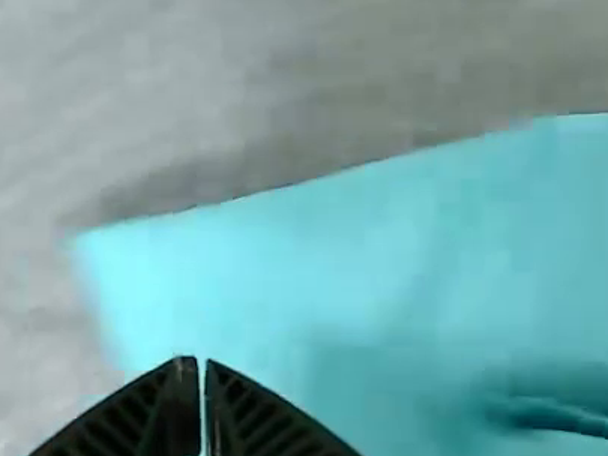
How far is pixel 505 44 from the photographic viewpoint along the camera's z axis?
7.01 inches

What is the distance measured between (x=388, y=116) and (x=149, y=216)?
0.220 feet

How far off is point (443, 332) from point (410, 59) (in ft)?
0.233

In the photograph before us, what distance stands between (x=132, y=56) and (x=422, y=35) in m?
0.072

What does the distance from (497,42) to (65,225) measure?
0.119 meters

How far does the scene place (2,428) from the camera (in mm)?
190

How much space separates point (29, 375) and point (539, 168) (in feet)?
0.482

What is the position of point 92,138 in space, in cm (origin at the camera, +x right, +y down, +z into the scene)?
(-5.5, -2.3, 17.3)

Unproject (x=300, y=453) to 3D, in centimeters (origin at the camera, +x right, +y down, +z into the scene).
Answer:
(0.0, 3.3, 9.9)

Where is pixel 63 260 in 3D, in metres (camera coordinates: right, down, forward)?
(-0.065, 0.009, 0.180)

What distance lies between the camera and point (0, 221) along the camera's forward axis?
17.6 centimetres

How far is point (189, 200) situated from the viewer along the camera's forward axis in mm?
179

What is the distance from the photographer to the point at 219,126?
0.176 m

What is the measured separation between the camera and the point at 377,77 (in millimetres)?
177

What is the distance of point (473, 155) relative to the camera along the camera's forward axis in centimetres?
17.4

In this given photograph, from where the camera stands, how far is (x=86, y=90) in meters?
0.170

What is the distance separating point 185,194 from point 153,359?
4.6cm

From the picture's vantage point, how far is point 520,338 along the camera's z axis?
0.186m
